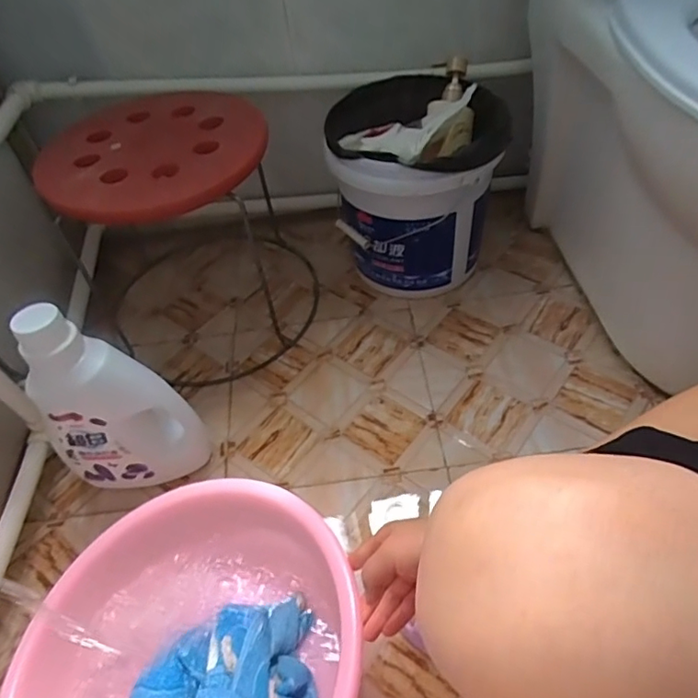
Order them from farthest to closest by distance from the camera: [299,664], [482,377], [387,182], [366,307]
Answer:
[366,307] → [482,377] → [387,182] → [299,664]

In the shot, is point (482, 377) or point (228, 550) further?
point (482, 377)

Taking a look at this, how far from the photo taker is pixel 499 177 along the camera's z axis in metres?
1.047

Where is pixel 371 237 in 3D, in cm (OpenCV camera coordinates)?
(3.6, -17.1, 82.1)

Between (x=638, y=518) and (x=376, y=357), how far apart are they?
0.660 m

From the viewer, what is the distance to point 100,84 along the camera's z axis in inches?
32.80

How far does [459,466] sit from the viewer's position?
703 millimetres

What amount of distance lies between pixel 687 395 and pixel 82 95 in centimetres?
90.4

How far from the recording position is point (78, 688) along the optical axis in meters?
0.532

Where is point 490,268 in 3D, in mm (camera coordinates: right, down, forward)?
(250, -142, 938)

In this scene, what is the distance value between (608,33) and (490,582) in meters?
0.665

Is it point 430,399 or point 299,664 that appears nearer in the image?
point 299,664

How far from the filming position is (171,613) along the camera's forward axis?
0.571 meters

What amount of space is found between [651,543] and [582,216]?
0.732 metres

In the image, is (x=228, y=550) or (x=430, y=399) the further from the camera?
(x=430, y=399)

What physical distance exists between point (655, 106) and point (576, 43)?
0.621 ft

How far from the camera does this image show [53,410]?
0.591 m

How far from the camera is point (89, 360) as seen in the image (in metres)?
0.591

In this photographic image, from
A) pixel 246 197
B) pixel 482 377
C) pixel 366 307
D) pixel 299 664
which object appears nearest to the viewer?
pixel 299 664

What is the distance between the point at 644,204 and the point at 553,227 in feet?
0.941

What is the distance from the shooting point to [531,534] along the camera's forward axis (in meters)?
0.177

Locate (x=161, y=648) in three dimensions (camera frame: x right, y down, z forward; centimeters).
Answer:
(-19.5, 31.1, 55.3)

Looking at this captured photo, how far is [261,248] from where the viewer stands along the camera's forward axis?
3.329ft
